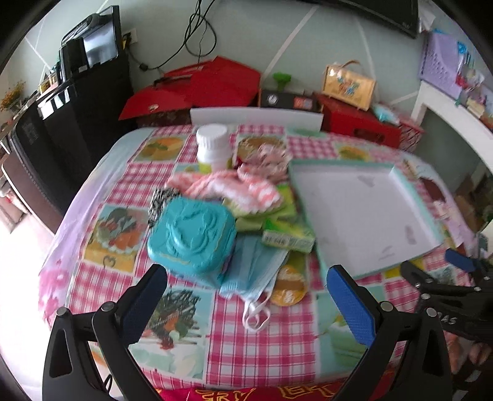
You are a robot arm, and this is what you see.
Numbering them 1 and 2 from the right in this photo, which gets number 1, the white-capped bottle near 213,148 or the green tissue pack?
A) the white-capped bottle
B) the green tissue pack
B
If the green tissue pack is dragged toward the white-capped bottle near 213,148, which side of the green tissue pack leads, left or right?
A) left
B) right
A
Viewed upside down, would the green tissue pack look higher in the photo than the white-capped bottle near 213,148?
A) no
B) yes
B
